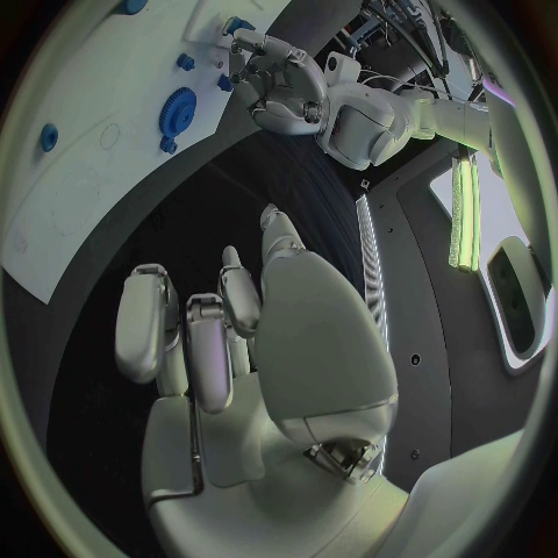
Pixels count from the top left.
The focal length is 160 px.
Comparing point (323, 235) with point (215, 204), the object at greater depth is point (323, 235).
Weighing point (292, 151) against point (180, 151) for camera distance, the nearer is point (180, 151).
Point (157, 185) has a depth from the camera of 232 mm.
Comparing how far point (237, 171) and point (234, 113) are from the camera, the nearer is point (234, 113).
